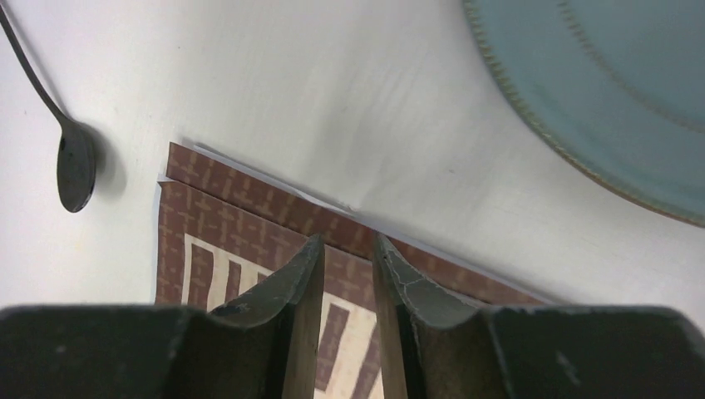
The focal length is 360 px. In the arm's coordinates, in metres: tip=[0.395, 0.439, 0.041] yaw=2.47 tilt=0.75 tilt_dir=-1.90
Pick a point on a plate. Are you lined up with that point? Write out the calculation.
Plate: at (595, 61)
Going straight down, the gripper lands at: (360, 228)
Offset right in the picture: about 0.084 m
Offset up in the picture: about 0.068 m
Picture right, in the arm's axes = (cos(yaw), sin(yaw)) = (cos(2.47), sin(2.47)) = (-0.783, 0.622)
Picture up, in the arm's axes = (-sin(yaw), cos(yaw)) = (-0.622, -0.783)
Move = offset right * picture right + offset up * picture up = 0.084 * (-0.783, 0.622) + 0.068 * (-0.622, -0.783) = (-0.108, -0.001) m
Goal = tip + move = (0.395, 0.439) + (-0.108, -0.001) = (0.287, 0.438) m
Distance to move = sqrt((-0.108)^2 + (-0.001)^2) = 0.108 m
Lined up (within 0.02 m)? 0.108 >= 0.02, so no
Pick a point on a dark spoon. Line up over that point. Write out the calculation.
Dark spoon: at (76, 157)
Going straight down, the gripper lands at: (360, 228)
Offset right in the picture: about -0.170 m
Offset up in the picture: about 0.030 m
Picture right, in the arm's axes = (cos(yaw), sin(yaw)) = (cos(2.47), sin(2.47)) = (-0.783, 0.622)
Picture up, in the arm's axes = (-sin(yaw), cos(yaw)) = (-0.622, -0.783)
Move = offset right * picture right + offset up * picture up = -0.170 * (-0.783, 0.622) + 0.030 * (-0.622, -0.783) = (0.114, -0.129) m
Goal = tip + move = (0.395, 0.439) + (0.114, -0.129) = (0.509, 0.310) m
Distance to move = sqrt(0.114^2 + (-0.129)^2) = 0.172 m
Already lined up (within 0.02 m)? 0.172 >= 0.02, so no
